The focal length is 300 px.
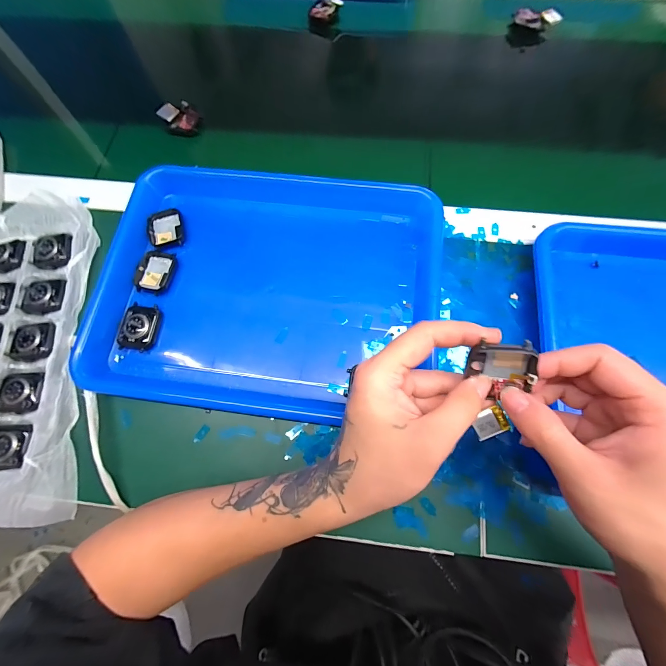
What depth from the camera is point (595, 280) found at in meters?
0.306

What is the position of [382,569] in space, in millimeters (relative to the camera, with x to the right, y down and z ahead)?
(63, 301, 387)

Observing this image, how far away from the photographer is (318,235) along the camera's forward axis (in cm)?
34.1

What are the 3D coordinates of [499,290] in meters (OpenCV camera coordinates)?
(0.172, -0.044, 0.315)

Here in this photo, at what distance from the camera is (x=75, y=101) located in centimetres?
81.6

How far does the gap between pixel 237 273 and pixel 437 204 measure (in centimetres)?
22.1

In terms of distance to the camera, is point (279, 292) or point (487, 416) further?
point (279, 292)

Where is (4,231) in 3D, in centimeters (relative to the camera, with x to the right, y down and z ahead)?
(-36.1, -11.1, 33.3)

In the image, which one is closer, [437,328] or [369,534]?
[437,328]

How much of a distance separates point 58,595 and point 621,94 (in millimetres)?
1697

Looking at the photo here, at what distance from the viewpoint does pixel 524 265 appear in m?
0.322

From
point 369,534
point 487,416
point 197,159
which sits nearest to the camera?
point 487,416

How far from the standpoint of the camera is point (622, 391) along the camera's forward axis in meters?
0.162

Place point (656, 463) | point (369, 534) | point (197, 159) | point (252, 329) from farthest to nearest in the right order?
1. point (197, 159)
2. point (252, 329)
3. point (369, 534)
4. point (656, 463)

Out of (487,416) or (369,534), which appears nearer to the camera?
(487,416)

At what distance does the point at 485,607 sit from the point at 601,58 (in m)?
1.600

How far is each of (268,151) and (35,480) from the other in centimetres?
174.5

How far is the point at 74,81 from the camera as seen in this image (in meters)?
0.816

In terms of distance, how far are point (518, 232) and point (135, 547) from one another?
450mm

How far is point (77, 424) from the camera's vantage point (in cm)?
28.7

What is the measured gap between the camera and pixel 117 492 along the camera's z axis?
26.8 centimetres

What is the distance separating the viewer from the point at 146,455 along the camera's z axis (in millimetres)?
299

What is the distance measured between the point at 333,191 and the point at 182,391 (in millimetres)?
274
